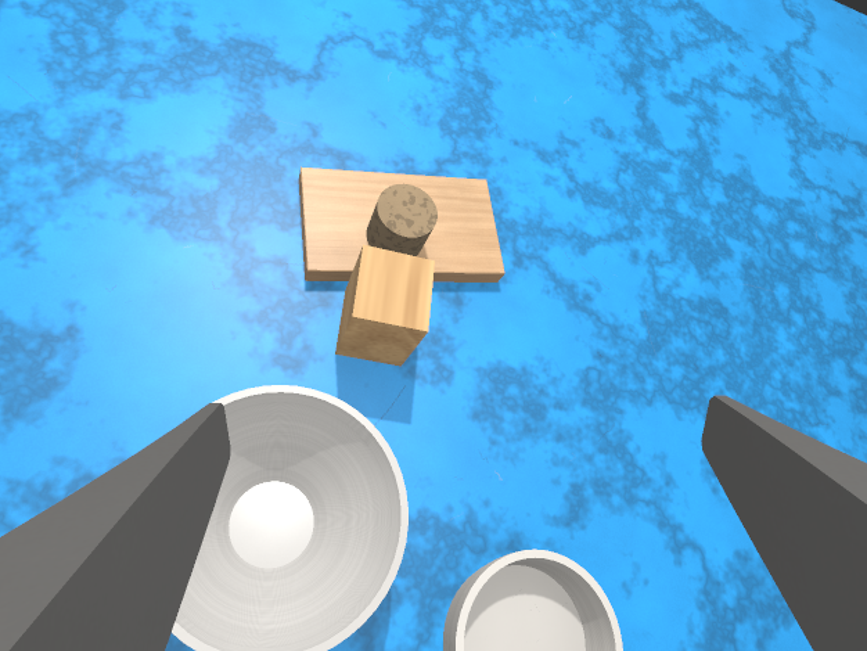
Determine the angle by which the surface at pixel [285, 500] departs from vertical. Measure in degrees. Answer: Approx. 90°
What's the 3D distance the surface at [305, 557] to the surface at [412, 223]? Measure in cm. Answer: Approx. 16.2 cm
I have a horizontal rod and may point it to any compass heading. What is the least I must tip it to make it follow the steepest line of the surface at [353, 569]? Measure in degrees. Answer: Approx. 56°
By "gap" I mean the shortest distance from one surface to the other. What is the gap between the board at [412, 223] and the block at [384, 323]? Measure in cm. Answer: Approx. 0.5 cm
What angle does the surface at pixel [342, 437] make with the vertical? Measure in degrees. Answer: Approx. 31°
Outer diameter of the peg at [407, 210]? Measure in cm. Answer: Approx. 3.1 cm
